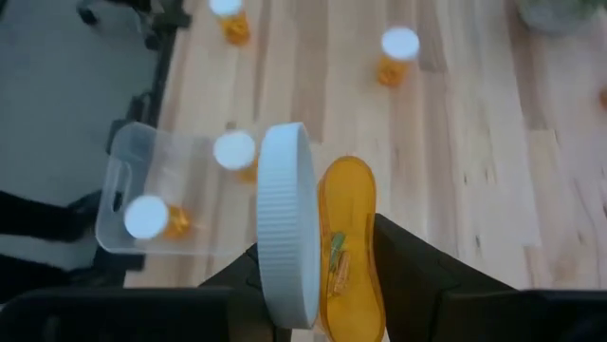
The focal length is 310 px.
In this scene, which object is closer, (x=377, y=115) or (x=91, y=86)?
(x=377, y=115)

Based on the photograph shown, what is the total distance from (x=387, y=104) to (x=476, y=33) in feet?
0.585

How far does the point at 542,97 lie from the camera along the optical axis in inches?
16.20

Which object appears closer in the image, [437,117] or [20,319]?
[20,319]

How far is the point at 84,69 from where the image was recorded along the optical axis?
4.841 feet

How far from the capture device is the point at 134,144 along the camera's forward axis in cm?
37.9

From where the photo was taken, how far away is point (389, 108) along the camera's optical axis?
41.9 centimetres

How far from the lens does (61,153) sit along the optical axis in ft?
4.445

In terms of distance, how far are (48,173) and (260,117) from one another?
1395 mm

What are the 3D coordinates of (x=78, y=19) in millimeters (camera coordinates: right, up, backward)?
(-1165, 790, -1566)

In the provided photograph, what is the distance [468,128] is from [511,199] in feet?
0.340

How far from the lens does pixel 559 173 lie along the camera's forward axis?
1.251 feet

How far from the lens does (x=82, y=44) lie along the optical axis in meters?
1.521

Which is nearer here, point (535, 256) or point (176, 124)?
point (535, 256)

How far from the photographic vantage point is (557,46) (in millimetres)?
433

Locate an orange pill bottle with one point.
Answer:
(349, 228)

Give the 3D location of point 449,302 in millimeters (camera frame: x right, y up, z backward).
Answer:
(26, -23, -55)

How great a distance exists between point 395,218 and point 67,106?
5.400 feet

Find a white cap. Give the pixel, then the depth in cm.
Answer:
[284,218], 5.2 cm
